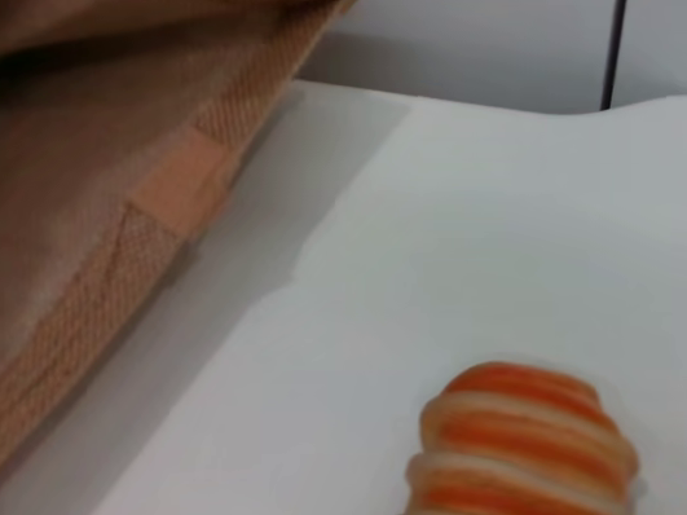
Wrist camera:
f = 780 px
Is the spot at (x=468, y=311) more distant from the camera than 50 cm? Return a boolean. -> false
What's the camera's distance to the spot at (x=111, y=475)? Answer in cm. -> 25.7
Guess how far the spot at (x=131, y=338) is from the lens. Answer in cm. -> 28.9
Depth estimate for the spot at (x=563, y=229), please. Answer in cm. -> 28.9
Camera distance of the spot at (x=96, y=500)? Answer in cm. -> 25.3
